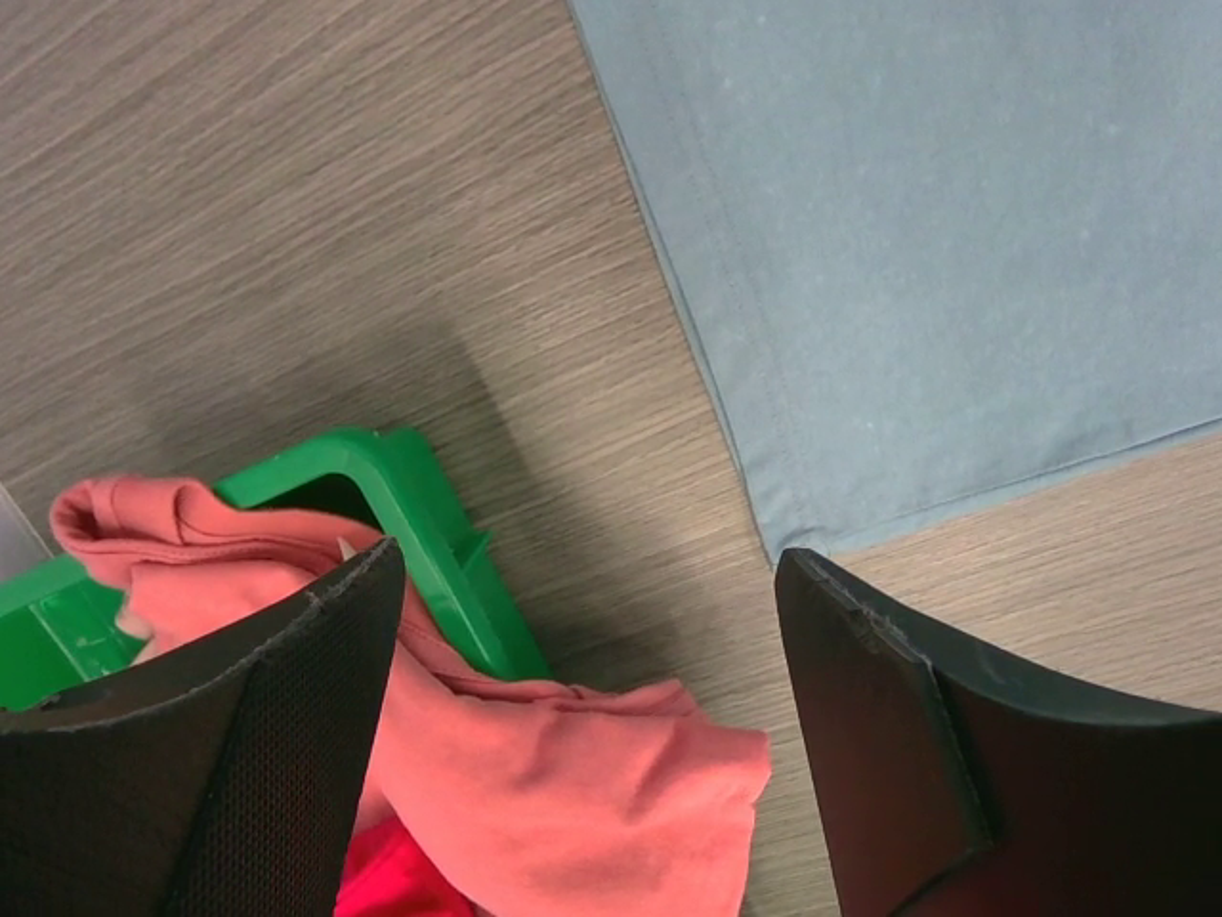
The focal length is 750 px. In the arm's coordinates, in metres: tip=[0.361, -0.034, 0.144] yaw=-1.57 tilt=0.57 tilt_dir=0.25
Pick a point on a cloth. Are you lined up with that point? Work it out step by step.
Cloth: pixel (558, 801)
Where the gripper would land: (654, 400)
Gap right in the picture: about -0.018 m
Gap up in the picture: about -0.102 m
Picture right, in the arm's axes = (cos(yaw), sin(yaw)) = (cos(-1.57), sin(-1.57)) = (0.001, -1.000)
Picture up, in the arm's axes = (-sin(yaw), cos(yaw)) = (1.000, 0.001)
Move = gap right * picture right + gap up * picture up = -0.018 * (0.001, -1.000) + (-0.102) * (1.000, 0.001) = (-0.102, 0.018) m
New position = tip + move = (0.361, -0.034) + (-0.102, 0.018) = (0.259, -0.016) m
Length of the move = sqrt((-0.102)^2 + 0.018^2) = 0.104 m
Lined up (within 0.02 m)? 0.104 >= 0.02, so no
